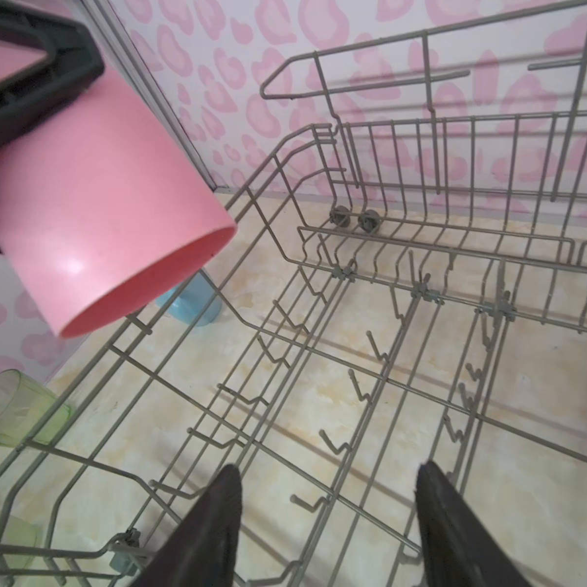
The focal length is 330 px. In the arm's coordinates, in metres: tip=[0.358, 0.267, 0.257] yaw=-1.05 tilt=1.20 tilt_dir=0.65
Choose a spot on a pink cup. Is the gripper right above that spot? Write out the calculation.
Pink cup: at (103, 216)
Going straight down, the gripper lands at: (412, 557)
Gap right in the picture ≈ -0.059 m
Gap up in the picture ≈ 0.068 m
Picture right, in the arm's axes = (cos(yaw), sin(yaw)) = (cos(-1.05), sin(-1.05)) = (0.498, -0.867)
Picture up, in the arm's axes = (-sin(yaw), cos(yaw)) = (0.867, 0.498)
Move = gap right · picture right + gap up · picture up = -0.059 · (0.498, -0.867) + 0.068 · (0.867, 0.498) = (0.030, 0.085) m
New position = tip + move = (0.358, 0.267) + (0.030, 0.085) = (0.388, 0.352) m
Length of the move = √(0.030² + 0.085²) = 0.090 m
Lined up (within 0.02 m)? 0.090 ≥ 0.02, so no
